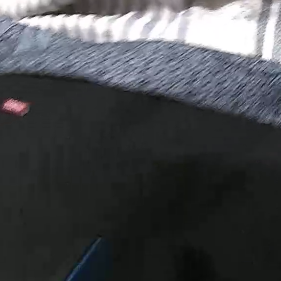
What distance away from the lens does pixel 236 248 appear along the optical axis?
112mm

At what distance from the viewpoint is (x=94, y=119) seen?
0.162m

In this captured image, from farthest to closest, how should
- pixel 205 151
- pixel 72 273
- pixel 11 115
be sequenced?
pixel 11 115
pixel 205 151
pixel 72 273

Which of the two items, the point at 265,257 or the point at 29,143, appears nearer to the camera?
the point at 265,257

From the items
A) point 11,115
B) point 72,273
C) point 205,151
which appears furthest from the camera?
point 11,115

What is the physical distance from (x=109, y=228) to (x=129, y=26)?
0.148m

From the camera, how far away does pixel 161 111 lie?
15.1cm

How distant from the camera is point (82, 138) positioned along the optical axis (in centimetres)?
15.9

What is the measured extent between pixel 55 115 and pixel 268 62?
0.398 ft

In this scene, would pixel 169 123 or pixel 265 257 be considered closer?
pixel 265 257

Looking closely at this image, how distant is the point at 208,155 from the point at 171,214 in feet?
0.102

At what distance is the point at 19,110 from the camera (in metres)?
0.187

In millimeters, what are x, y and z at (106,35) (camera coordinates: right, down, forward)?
(-29, -76, 213)

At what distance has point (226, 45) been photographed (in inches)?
7.53

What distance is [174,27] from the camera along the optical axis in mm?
208

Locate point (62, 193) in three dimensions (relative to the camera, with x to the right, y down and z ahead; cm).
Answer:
(-4.1, 2.5, 14.8)

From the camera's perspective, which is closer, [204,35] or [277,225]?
[277,225]

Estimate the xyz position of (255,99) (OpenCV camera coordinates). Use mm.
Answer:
(55, -20, 139)

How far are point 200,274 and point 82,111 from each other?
105 mm

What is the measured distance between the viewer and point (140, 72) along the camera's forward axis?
0.529ft

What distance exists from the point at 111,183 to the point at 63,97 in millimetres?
65

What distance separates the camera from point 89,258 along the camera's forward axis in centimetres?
9.6
